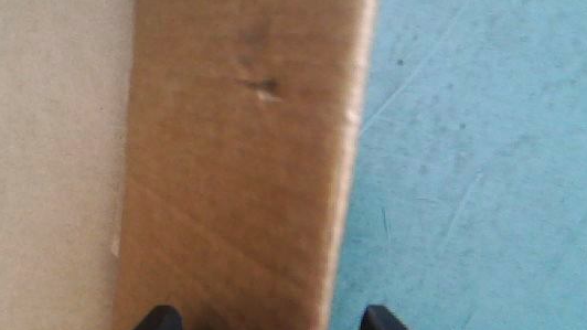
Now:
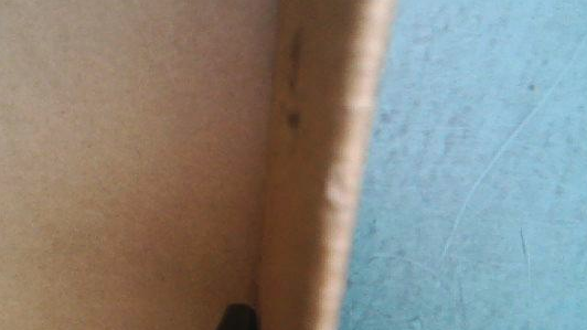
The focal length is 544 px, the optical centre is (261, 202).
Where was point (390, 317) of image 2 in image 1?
hidden
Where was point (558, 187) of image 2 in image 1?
[423, 165]
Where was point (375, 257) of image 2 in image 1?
hidden
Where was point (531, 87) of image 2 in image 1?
[400, 63]
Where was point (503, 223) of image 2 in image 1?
[366, 199]
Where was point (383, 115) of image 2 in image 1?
hidden
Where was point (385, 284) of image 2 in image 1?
hidden
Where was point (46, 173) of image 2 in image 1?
out of view
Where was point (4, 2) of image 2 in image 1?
out of view
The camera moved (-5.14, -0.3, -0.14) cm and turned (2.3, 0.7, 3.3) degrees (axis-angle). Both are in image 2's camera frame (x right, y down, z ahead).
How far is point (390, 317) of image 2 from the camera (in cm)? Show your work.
In image 1: hidden, so can't triangulate
Estimated depth ~ 19.8 cm
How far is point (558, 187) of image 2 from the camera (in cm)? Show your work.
In image 1: (423, 165)
Lens distortion: small
Corrected for the turn = (423, 165) rotated by (-2.3, -0.7, -3.3) degrees = (414, 178)
Disparity in x = 414 - 558 = -144 px
Pixels from centre = 414 - 261 = 153 px
Depth = (focal length * move right - pixels from centre * move ahead) / disparity = (544 * (-5.14) - 153 * (-0.14)) / (-144) = (-2796.16 - (-21.42)) / (-144) = -2774.74 / (-144) = 19.3 cm
